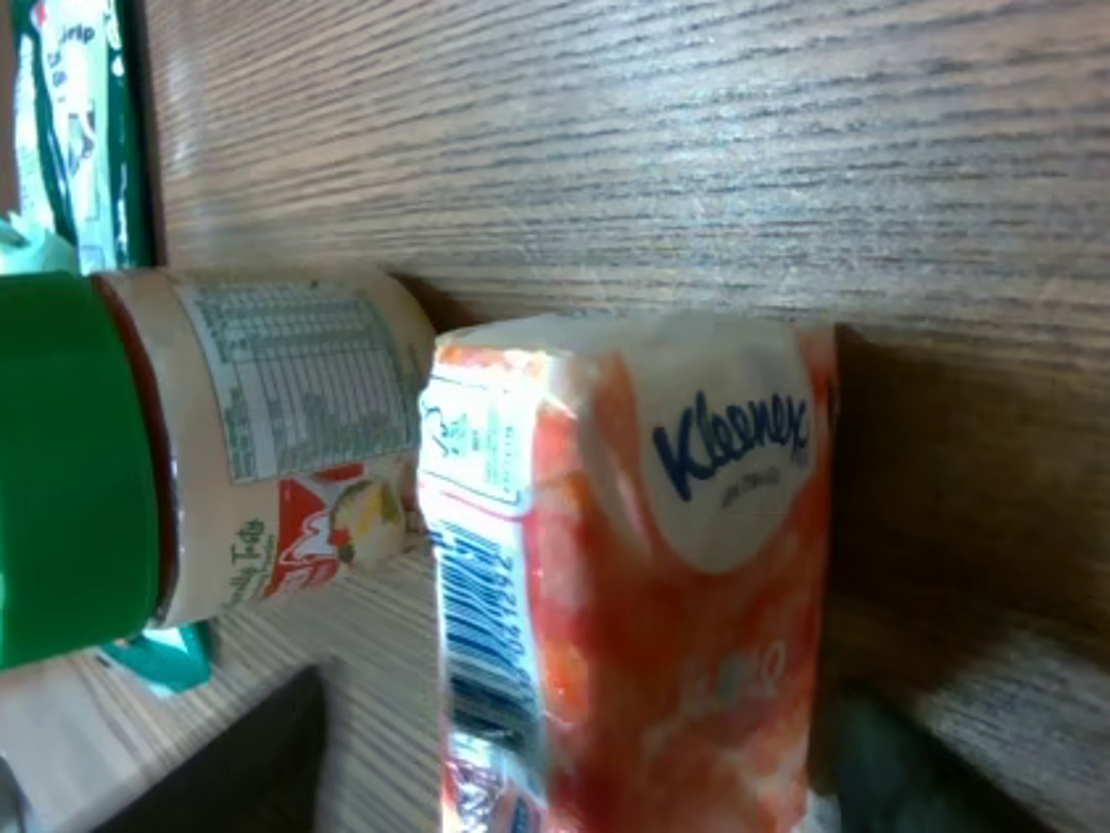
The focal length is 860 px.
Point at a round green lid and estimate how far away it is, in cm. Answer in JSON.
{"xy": [27, 407], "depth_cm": 12.1}
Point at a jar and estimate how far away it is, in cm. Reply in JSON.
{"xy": [170, 412], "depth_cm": 13.1}
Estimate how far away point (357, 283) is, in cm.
16.9
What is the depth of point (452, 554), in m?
0.09
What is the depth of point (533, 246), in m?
0.15
